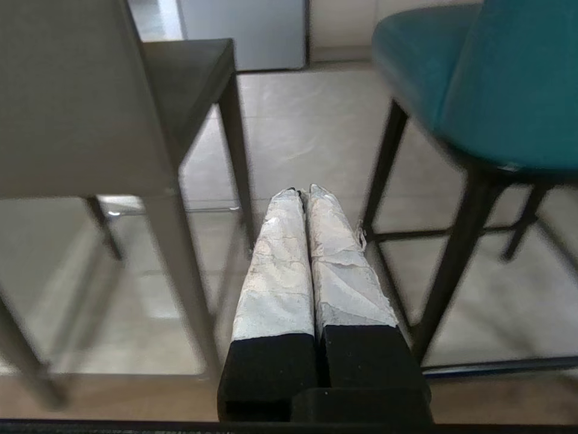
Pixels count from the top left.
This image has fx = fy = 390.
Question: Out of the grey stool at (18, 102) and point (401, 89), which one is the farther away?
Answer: point (401, 89)

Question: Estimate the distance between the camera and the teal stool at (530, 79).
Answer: around 0.353 m

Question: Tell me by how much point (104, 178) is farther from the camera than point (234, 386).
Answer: around 0.325 m

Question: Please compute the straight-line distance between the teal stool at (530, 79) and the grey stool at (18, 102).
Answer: around 0.457 m

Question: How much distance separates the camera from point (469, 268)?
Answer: around 1.037 m

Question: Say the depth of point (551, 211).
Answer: around 1.200 m

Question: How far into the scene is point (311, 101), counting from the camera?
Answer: around 1.872 m

